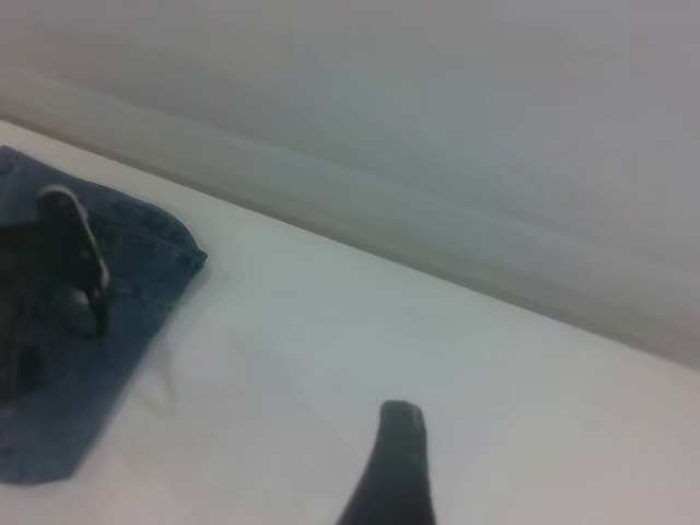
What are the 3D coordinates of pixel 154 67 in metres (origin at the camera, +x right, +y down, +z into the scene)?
(-0.194, -0.207, 0.689)

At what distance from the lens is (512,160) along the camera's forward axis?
0.622 m

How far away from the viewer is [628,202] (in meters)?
0.618

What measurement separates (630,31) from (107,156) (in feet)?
1.870

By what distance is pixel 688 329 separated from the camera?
2.320 ft

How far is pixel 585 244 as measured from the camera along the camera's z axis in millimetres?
683

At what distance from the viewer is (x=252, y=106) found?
68.8 cm

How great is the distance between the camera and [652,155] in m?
0.563

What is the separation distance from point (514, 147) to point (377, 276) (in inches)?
7.41

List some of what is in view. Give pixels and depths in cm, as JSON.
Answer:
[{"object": "pants", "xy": [90, 372], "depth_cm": 59.0}, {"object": "pale wall", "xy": [438, 109], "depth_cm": 59.8}]

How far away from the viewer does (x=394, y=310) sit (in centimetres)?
67.2

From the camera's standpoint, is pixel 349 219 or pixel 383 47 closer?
pixel 383 47

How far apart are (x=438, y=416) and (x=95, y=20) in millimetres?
505

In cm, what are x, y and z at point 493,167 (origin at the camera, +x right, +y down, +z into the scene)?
(14.4, -9.7, 63.8)

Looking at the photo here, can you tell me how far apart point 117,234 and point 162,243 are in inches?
1.88

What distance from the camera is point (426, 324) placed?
665 millimetres
